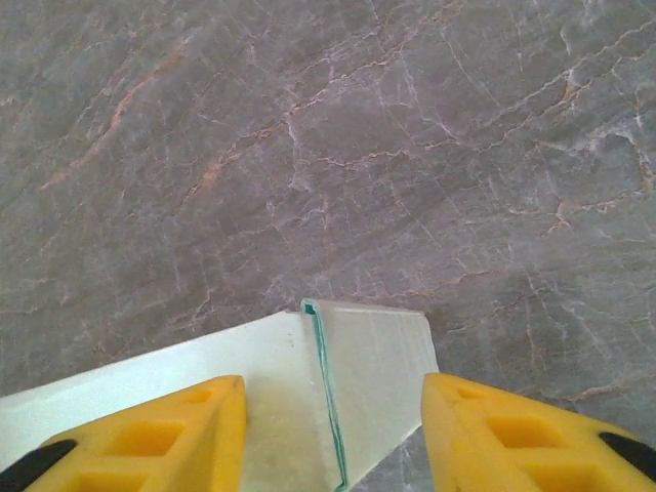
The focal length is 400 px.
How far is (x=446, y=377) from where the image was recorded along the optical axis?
0.09m

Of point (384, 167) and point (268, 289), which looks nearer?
point (384, 167)

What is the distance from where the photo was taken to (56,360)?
293 mm

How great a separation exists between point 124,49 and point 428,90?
0.25m

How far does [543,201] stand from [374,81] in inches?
4.04

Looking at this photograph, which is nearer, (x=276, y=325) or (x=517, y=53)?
(x=276, y=325)

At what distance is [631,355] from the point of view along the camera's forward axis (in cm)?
14.6

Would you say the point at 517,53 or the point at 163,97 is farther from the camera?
the point at 163,97

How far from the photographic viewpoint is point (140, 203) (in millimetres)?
274

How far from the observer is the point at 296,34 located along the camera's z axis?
0.23 meters

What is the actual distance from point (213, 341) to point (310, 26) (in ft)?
0.65

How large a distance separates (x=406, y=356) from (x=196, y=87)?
224 mm

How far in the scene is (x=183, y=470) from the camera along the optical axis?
58 mm

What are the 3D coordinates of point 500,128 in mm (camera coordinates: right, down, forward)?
(75, -51, 177)

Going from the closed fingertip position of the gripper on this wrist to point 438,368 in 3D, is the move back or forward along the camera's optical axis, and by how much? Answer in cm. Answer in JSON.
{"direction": "forward", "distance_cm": 7.9}

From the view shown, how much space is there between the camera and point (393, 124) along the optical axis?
0.20 m

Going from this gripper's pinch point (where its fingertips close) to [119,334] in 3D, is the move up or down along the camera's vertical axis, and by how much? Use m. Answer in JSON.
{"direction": "down", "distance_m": 0.027}

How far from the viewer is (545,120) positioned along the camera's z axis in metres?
0.17

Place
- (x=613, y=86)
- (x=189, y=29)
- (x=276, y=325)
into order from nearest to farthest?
(x=276, y=325)
(x=613, y=86)
(x=189, y=29)

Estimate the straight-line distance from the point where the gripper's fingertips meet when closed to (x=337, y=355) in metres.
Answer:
0.009

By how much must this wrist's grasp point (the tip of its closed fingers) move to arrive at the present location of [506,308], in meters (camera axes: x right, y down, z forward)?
(0.072, -0.008, 0.073)

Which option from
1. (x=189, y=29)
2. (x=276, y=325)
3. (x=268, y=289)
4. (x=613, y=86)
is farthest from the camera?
(x=189, y=29)

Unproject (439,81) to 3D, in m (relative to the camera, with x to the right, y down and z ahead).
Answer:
(0.052, -0.078, 0.192)

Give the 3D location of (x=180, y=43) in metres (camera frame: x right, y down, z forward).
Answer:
(-0.106, -0.140, 0.278)

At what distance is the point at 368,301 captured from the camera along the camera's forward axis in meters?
0.19

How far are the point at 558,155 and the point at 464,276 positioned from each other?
63 mm

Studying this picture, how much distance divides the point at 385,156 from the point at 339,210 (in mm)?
36
